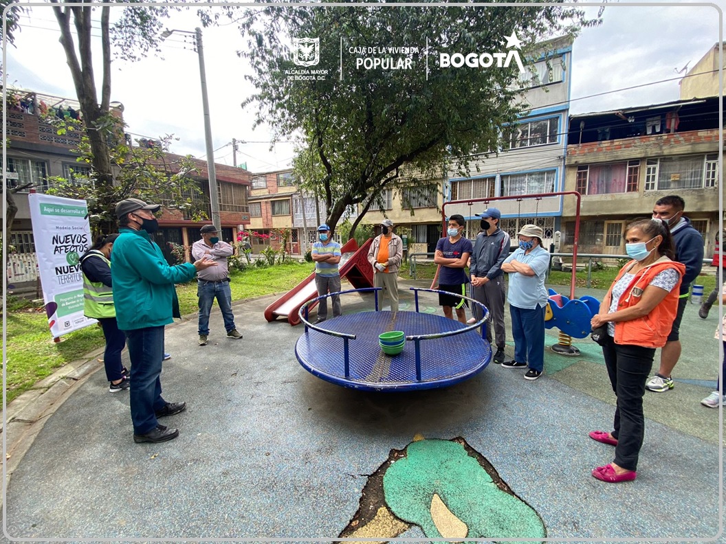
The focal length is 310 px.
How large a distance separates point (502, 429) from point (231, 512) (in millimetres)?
1983

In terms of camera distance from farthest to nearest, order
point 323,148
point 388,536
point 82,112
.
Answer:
point 323,148 → point 82,112 → point 388,536

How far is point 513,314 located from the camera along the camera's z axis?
10.9ft

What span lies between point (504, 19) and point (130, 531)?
8.34m

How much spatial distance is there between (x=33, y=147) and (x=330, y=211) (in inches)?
458

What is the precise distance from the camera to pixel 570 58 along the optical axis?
15273 millimetres

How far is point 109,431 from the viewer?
103 inches

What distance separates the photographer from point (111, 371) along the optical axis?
3287 mm

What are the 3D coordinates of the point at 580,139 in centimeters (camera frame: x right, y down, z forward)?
(1136, -695, 1627)

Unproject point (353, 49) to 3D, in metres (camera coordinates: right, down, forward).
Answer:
(-0.20, -4.37, 6.11)

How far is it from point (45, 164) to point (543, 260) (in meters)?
17.2

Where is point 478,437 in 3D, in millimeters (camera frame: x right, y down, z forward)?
(878, 1266, 2375)

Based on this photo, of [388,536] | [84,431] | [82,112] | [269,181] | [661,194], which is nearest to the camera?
[388,536]

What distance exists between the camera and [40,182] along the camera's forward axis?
468 inches

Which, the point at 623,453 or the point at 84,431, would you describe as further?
the point at 84,431

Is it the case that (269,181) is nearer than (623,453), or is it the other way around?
(623,453)

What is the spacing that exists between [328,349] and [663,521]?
2565mm

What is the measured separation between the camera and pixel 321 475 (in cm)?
205

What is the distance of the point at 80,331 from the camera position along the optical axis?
5.24m

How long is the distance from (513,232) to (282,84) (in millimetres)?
14049

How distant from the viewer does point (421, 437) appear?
7.89ft

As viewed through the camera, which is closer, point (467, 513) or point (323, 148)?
point (467, 513)

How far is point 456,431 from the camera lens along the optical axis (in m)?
2.46
